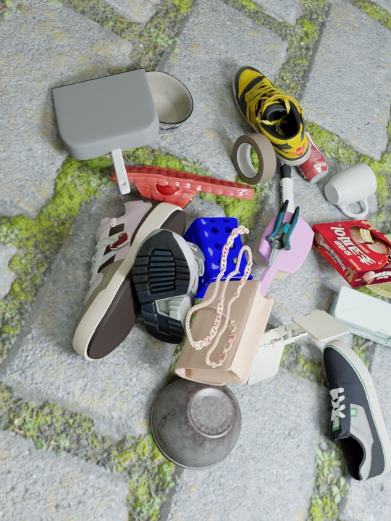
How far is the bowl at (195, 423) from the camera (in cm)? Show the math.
Edge pixels: (149, 423), (241, 423)
Physical size ≈ 13.9 cm
Size in the image = 241 − 149 = 92 px
Focal length ≈ 660 px
Depth = focal length × physical size / size in the image = 660 × 13.9 / 92 = 99.7 cm
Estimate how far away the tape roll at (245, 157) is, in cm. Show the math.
Edge pixels: (254, 132), (254, 184)
Physical size ≈ 9.7 cm
Size in the image = 184 − 132 = 52 px
Depth = focal length × physical size / size in the image = 660 × 9.7 / 52 = 123.1 cm
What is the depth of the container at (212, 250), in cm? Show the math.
Edge pixels: (190, 225), (203, 297)
Physical size ≈ 12.4 cm
Size in the image = √((203 − 190)² + (297 − 225)²) = 73 px
Depth = focal length × physical size / size in the image = 660 × 12.4 / 73 = 112.1 cm
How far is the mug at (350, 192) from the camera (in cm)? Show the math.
Edge pixels: (358, 163), (358, 219)
Physical size ≈ 11.2 cm
Size in the image = 219 − 163 = 56 px
Depth = focal length × physical size / size in the image = 660 × 11.2 / 56 = 132.0 cm
